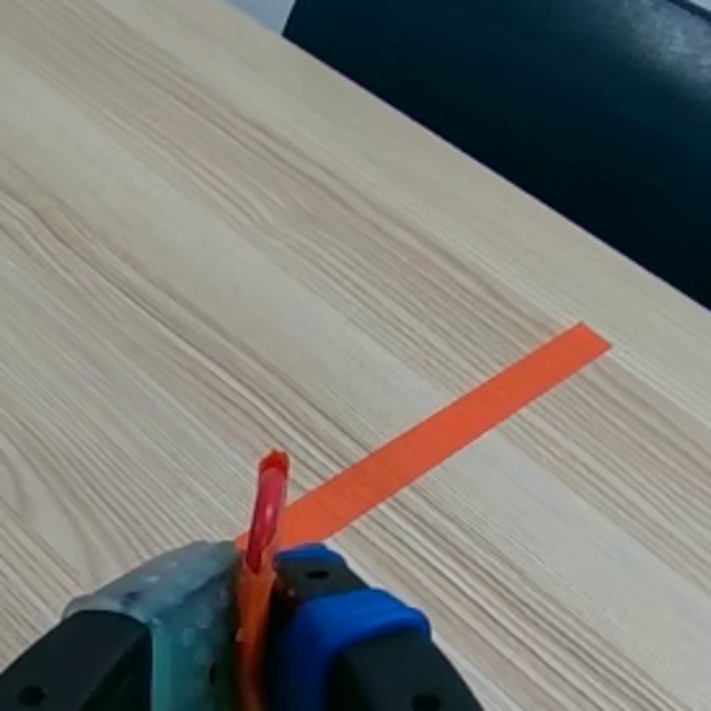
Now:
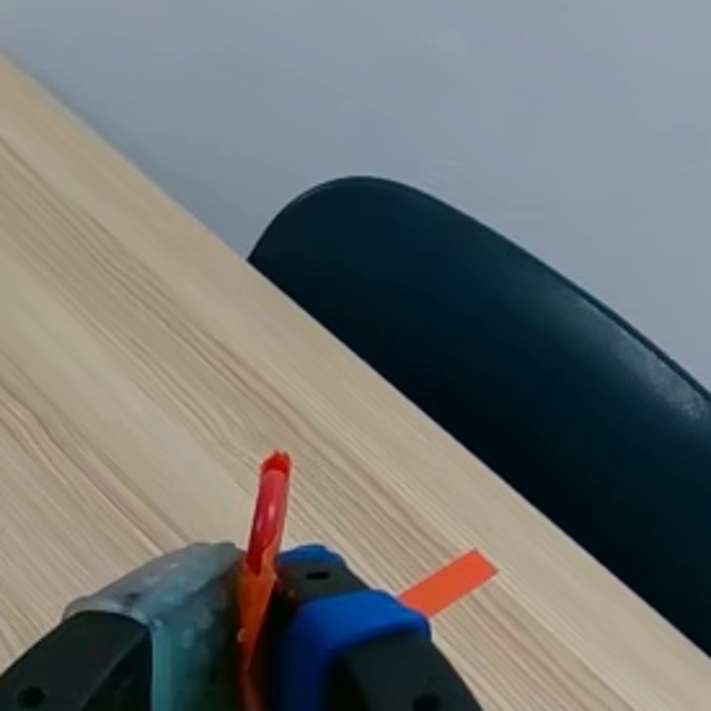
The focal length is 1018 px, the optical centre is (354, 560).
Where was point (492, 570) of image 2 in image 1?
[606, 346]
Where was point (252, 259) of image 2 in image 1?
[287, 33]
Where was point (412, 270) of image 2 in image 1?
[477, 12]
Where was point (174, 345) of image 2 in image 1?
[198, 127]
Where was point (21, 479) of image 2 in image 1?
[20, 281]
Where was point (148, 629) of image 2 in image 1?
on the gripper
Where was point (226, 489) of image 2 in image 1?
[265, 275]
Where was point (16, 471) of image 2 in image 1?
[14, 273]
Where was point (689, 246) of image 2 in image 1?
out of view
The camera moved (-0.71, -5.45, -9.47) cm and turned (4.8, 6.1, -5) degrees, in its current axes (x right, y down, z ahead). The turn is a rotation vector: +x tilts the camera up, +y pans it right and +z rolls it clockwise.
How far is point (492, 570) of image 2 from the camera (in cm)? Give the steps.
Match in image 1: (606, 346)
Lens distortion: small
Corrected for the turn = (606, 346) rotated by (-4.8, -6.1, 5) degrees = (504, 454)
Shift in y = 454 - 570 = -116 px
Pixels from centre = 454 - 560 = -106 px
Depth = (focal length · move down - pixels from centre · move ahead) / shift = (1018 · (-5.45) - (-106) · (-9.47)) / (-116) = (-5548.1 - 1003.82) / (-116) = -6551.92 / (-116) = 56.5 cm
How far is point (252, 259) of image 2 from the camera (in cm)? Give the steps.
Match in image 1: (287, 33)
Lens distortion: small
Corrected for the turn = (287, 33) rotated by (-4.8, -6.1, 5) degrees = (223, 124)
Shift in y = 124 - 259 = -135 px
Pixels from centre = 124 - 560 = -436 px
Depth = (focal length · move down - pixels from centre · move ahead) / shift = (1018 · (-5.45) - (-436) · (-9.47)) / (-135) = (-5548.1 - 4128.92) / (-135) = -9677.02 / (-135) = 71.7 cm
